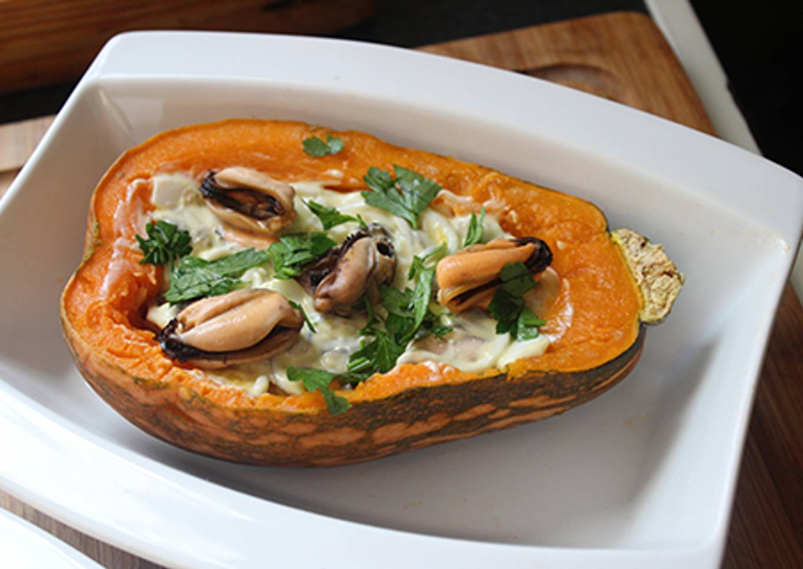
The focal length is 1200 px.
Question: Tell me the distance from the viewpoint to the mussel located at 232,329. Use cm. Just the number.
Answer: 38.5

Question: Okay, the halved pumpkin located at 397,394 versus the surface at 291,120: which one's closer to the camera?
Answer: halved pumpkin located at 397,394

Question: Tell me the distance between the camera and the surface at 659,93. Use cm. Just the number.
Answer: 54.2

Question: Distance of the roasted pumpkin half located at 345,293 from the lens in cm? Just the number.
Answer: 39.7

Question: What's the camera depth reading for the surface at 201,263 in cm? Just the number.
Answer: 41.8

